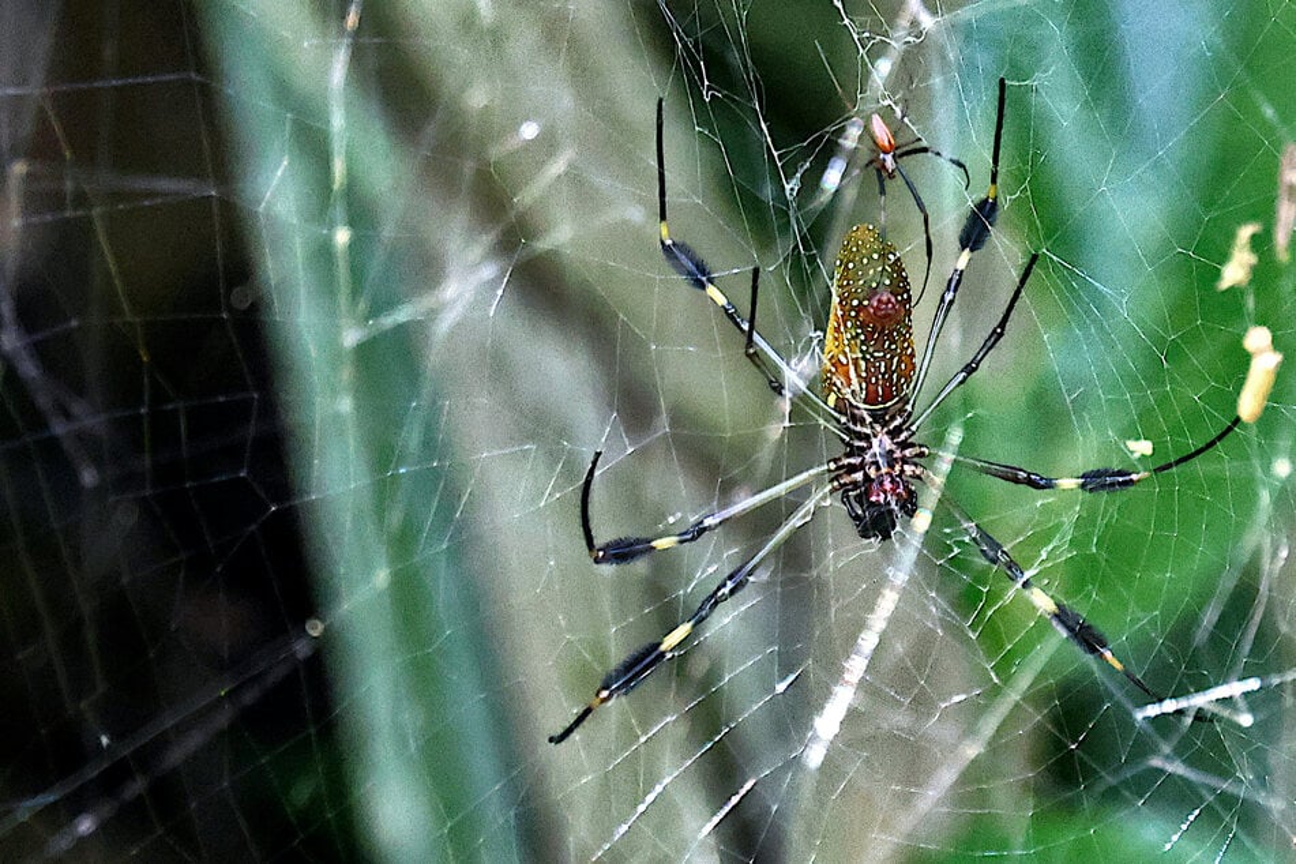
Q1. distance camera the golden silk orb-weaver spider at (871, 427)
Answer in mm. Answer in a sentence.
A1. In this image, the depth of the golden silk orb-weaver spider at (871, 427) is roughly 194 millimeters.

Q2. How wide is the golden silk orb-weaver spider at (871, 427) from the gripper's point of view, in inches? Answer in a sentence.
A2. The golden silk orb-weaver spider at (871, 427) is approximately 3.7 inches in width.

